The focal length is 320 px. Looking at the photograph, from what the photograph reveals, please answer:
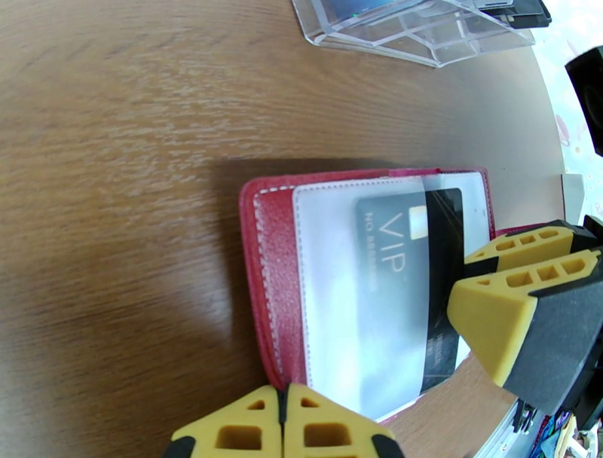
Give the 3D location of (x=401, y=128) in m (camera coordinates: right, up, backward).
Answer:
(0.046, 0.045, -0.119)

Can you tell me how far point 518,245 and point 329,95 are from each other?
0.324 ft

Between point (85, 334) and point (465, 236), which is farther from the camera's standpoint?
point (465, 236)

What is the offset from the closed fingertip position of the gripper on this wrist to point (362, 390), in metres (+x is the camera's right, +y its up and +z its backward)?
(0.022, -0.002, -0.003)

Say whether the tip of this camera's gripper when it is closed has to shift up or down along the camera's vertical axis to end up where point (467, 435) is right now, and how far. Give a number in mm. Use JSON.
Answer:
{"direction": "down", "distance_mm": 99}

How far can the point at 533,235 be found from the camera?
10.8cm

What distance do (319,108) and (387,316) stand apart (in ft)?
0.232

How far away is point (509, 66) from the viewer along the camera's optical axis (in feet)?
0.739

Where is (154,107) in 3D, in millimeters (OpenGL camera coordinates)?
(-35, 33, -71)

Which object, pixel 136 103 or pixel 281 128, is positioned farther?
pixel 281 128

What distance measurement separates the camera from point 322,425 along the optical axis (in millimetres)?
67

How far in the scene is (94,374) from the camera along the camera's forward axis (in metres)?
0.064

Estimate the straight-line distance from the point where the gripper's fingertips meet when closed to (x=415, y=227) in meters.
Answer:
0.066

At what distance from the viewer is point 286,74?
0.091 metres

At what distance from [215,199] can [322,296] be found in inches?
1.50

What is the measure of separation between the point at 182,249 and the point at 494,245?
12.5cm

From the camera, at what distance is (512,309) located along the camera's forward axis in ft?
0.258

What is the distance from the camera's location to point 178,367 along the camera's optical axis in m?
0.076

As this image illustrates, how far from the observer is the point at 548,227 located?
107 mm

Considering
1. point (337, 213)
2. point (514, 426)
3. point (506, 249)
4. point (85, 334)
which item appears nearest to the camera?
point (85, 334)

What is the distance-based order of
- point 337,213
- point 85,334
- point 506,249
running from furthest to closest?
1. point 506,249
2. point 337,213
3. point 85,334

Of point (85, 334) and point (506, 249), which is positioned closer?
point (85, 334)

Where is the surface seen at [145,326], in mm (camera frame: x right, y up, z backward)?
(-36, -22, -72)

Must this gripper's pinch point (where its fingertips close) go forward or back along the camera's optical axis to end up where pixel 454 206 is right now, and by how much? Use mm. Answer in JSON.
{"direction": "forward", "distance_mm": 22}

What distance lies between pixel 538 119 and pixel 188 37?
40.3cm

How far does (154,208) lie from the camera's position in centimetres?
7.3

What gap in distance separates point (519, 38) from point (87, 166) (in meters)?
0.172
